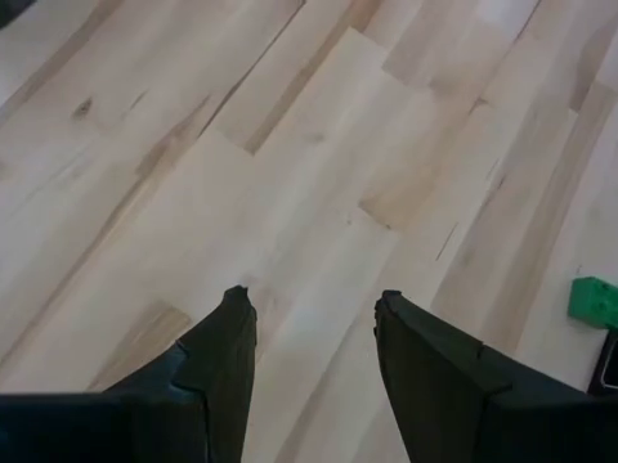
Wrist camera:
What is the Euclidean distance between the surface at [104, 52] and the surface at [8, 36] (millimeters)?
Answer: 73
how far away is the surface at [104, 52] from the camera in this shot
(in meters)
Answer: 0.321
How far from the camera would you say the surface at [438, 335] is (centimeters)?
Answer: 8.0
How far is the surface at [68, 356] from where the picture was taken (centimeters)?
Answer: 26.4
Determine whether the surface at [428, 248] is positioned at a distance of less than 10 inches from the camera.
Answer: no
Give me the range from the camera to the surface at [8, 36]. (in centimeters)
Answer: 30.7
